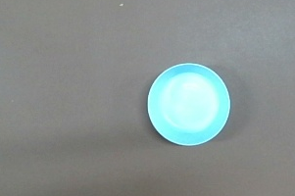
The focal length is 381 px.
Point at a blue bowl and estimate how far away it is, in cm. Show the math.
Location: (189, 103)
Edges: (147, 104), (230, 104)
Size in pixels = 230 - 147 = 83 px
Actual size ≈ 12.6 cm
Distance = focal length · actual size / size in pixels = 381 · 12.6 / 83 = 57.8 cm
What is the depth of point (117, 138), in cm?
60.4
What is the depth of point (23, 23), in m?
0.58
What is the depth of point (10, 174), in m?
0.61
